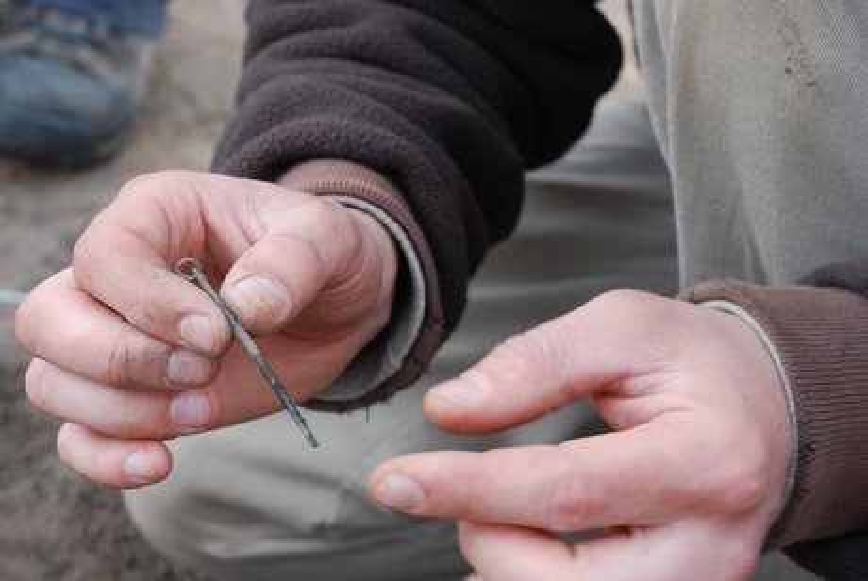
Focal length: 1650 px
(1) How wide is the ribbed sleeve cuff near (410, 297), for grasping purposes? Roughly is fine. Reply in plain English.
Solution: My estimate is 74 millimeters.
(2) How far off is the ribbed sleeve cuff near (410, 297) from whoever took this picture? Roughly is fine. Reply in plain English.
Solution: The camera is 538 millimeters from the ribbed sleeve cuff near (410, 297).
